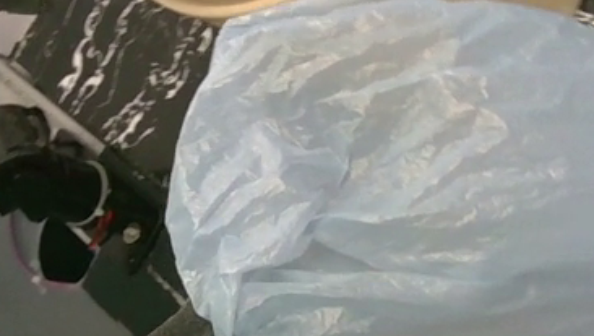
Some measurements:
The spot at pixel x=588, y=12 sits 19.0 in from the camera.
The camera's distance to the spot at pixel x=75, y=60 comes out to 30.6 in.
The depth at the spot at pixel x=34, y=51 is 32.6 in.
